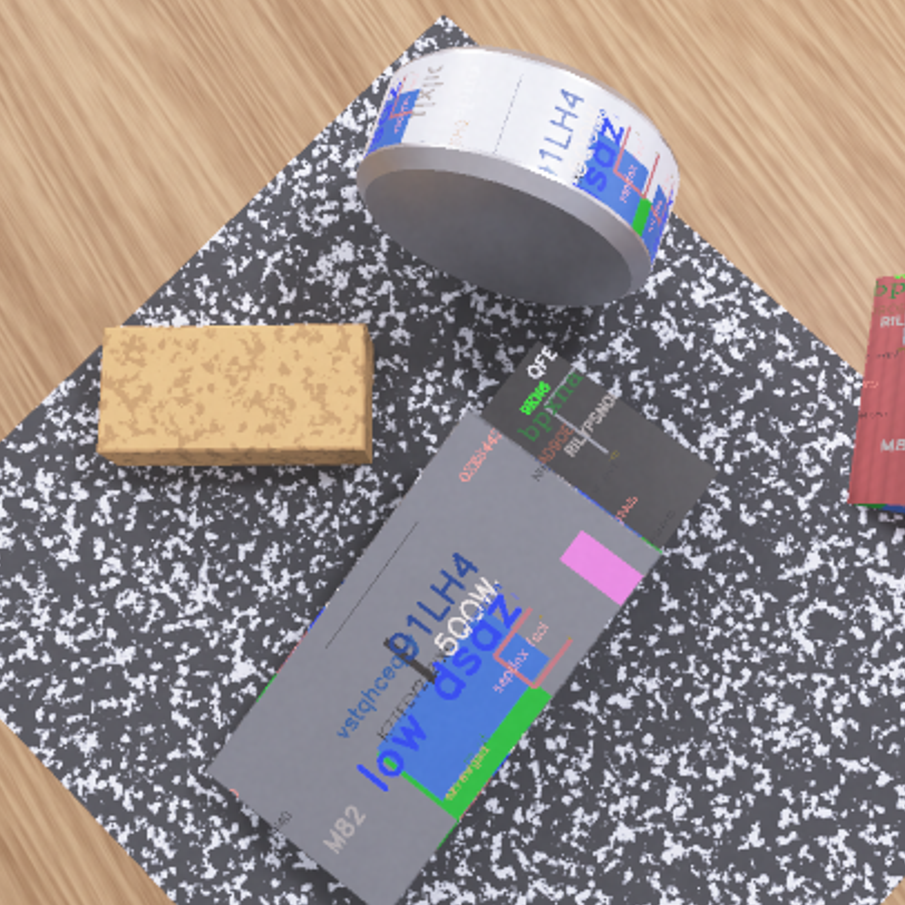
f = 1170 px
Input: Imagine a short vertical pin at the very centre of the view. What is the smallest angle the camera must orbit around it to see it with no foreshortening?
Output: approx. 77 degrees
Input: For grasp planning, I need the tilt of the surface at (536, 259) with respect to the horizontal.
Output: approx. 90 degrees
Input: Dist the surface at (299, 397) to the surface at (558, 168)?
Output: approx. 4.1 in
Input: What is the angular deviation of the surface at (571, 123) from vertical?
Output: approx. 73 degrees
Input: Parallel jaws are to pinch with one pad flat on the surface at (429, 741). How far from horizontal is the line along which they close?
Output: approx. 77 degrees
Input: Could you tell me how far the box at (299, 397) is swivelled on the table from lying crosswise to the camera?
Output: approx. 0 degrees
